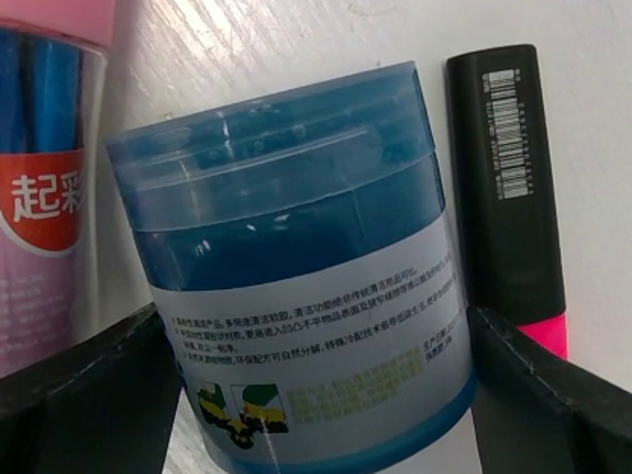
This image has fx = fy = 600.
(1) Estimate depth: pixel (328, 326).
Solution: Close to 10.1 cm.
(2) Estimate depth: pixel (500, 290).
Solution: Close to 15.7 cm.
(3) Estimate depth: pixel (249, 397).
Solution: Close to 10.5 cm.
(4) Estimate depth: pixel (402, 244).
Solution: Close to 10.3 cm.
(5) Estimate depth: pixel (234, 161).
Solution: Close to 9.6 cm.
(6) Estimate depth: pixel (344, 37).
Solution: Close to 15.3 cm.
